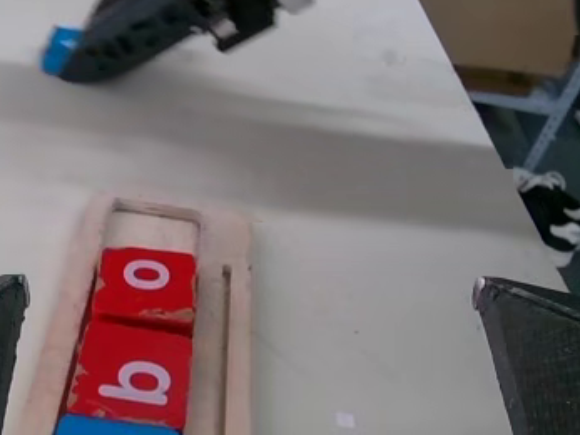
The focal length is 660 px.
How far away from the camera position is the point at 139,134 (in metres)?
0.282

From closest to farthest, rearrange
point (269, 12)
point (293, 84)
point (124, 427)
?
point (124, 427)
point (269, 12)
point (293, 84)

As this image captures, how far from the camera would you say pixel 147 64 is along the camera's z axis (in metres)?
0.332

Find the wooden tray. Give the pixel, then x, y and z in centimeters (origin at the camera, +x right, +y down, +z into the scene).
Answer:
[231, 399], at (-1.7, 5.2, 18.7)

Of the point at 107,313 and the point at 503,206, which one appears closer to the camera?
the point at 107,313

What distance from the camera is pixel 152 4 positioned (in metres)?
0.280

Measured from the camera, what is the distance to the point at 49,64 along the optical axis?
30.2cm

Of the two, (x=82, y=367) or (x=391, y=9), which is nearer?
(x=82, y=367)

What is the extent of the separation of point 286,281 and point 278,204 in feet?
0.143

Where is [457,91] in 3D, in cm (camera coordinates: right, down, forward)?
(9.2, -7.0, 39.0)

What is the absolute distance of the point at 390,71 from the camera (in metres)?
0.394

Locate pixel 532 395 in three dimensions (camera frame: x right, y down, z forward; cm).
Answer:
(3.2, 2.4, 9.2)

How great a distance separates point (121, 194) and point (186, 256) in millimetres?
43

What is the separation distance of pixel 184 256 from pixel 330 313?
0.054 metres

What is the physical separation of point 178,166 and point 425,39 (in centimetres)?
23.0

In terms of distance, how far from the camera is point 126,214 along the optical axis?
0.786 ft

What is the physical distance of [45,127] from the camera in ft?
0.880

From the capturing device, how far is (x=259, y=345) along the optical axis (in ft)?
0.690
